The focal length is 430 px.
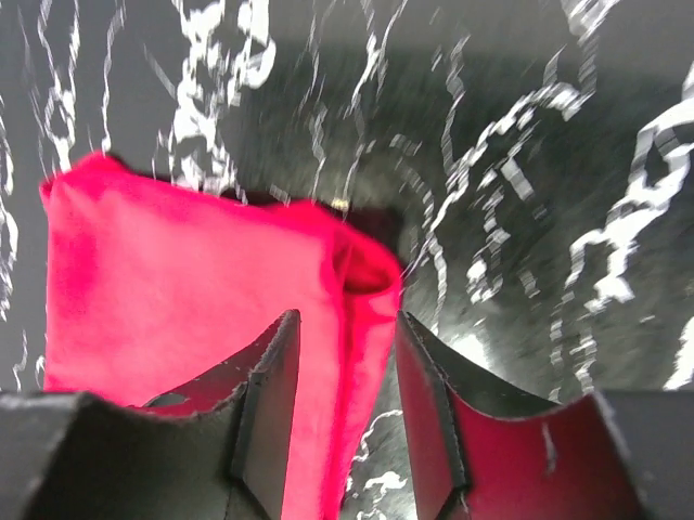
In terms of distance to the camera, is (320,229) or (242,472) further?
(320,229)

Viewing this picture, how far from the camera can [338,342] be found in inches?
8.06

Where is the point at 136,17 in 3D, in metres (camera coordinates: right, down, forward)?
(-0.118, -0.135, 0.229)

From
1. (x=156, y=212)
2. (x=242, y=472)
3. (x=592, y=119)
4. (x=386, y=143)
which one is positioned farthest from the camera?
(x=156, y=212)

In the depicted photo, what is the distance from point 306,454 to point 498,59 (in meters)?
0.206

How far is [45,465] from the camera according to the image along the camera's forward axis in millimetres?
31

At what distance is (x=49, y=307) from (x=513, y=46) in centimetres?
29.2

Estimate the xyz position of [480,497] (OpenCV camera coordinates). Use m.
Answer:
(0.019, 0.034, 0.062)

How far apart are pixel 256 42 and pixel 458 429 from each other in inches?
8.23

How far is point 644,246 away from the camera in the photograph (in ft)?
0.573

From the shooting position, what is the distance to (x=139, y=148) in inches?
9.72

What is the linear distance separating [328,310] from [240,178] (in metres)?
0.088

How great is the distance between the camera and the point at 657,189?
16.9cm

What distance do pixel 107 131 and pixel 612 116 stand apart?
0.265m

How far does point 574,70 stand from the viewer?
0.557 feet

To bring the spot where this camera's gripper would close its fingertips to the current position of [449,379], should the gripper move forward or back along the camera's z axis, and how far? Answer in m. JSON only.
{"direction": "back", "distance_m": 0.063}

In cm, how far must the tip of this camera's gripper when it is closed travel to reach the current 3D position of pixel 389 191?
8.0

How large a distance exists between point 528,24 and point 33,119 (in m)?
0.294

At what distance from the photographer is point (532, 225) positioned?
0.613ft

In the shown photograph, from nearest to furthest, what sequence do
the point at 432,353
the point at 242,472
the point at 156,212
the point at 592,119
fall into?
the point at 242,472 < the point at 432,353 < the point at 592,119 < the point at 156,212

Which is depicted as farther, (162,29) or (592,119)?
(162,29)

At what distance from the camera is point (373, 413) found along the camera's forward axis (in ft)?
0.765

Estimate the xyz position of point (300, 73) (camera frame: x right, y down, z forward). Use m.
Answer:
(-0.025, -0.094, 0.206)

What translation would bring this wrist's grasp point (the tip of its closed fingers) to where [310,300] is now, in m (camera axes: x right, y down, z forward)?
(-0.018, -0.002, 0.055)

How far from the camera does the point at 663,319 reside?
178 millimetres

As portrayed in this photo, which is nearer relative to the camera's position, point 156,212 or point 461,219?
point 461,219

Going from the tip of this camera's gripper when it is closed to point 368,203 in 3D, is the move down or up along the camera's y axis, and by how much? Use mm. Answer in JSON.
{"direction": "up", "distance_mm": 50}
